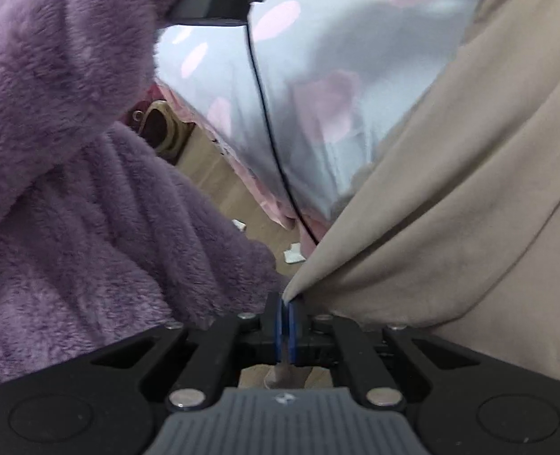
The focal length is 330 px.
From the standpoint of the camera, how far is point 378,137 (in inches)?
8.52

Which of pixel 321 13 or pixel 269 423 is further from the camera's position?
pixel 321 13

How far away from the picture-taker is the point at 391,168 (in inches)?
6.11

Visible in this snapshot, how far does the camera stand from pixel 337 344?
8.3cm

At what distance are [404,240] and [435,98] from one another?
90mm

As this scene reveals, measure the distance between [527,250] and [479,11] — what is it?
17.9 cm

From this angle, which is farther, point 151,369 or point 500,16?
point 500,16

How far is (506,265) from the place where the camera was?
11.7cm

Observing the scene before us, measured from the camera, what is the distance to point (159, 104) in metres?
1.688

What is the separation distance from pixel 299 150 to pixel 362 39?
115mm

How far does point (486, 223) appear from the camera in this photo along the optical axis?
125 mm

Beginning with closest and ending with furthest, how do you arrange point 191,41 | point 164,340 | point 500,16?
point 164,340, point 500,16, point 191,41

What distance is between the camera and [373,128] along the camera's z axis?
22.1 centimetres

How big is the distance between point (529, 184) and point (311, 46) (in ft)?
0.846

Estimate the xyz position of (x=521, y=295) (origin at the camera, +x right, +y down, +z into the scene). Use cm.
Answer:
(10.4, 3.0, 11.6)

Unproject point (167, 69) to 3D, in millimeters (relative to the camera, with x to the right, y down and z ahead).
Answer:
(-254, -352, 663)

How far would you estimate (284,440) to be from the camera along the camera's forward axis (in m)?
0.047
